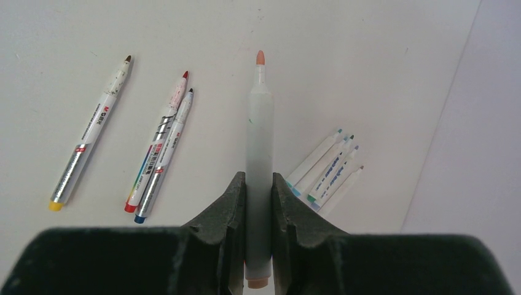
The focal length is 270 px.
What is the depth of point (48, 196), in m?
0.206
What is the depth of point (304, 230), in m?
0.074
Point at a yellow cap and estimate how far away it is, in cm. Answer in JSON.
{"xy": [54, 206], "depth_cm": 20.5}
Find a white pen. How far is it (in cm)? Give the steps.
Location: (107, 99)
Edges: (53, 210), (129, 55)
Size in pixels = sqrt((129 - 53)^2 + (210 - 55)^2) = 173 px
Real size ≈ 13.5 cm
Distance = focal length * real size / size in pixels = 270 * 13.5 / 173 = 21.1 cm
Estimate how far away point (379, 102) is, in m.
0.395
